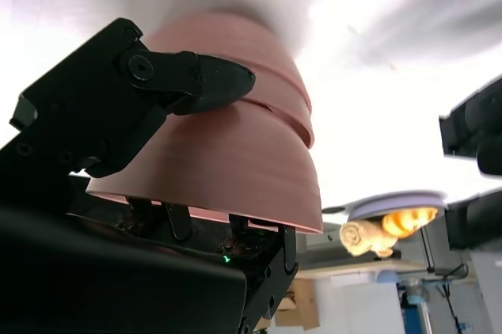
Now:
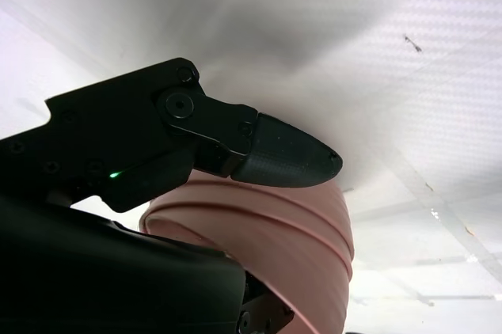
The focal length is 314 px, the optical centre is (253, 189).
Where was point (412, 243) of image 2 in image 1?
[350, 98]
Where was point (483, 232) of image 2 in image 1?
[406, 67]
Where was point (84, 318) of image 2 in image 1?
on the gripper
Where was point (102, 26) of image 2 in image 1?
out of view
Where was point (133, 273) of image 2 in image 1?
on the gripper
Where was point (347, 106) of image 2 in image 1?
out of view
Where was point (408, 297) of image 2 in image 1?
[360, 156]
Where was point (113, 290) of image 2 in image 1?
on the gripper
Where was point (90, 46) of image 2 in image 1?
out of view
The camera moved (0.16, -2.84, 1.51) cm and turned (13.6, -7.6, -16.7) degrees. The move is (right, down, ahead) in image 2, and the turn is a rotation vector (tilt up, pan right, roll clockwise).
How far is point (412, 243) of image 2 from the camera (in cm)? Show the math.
Match in image 1: (350, 98)
Lens distortion: small
Without the rotation = (350, 98) rotated by (-13.6, 7.6, 16.7) degrees = (406, 209)
Shift in y = 209 - 243 = -34 px
Pixels from centre = 209 - 189 = 20 px
Depth = (focal length * move down - pixels from centre * move ahead) / shift = (314 * (-2.84) - 20 * 1.51) / (-34) = (-891.76 - 30.2) / (-34) = -921.96 / (-34) = 27.1 cm
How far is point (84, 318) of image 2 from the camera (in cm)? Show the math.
Match in image 1: it moves with the camera, so can't triangulate
Depth by eye ≈ 6.0 cm
